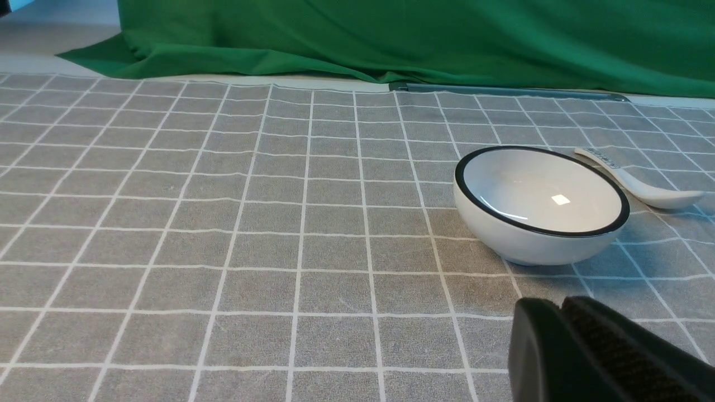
* **sensor-to-spoon distance:** 414 mm
* **the bowl - width:** 110 mm
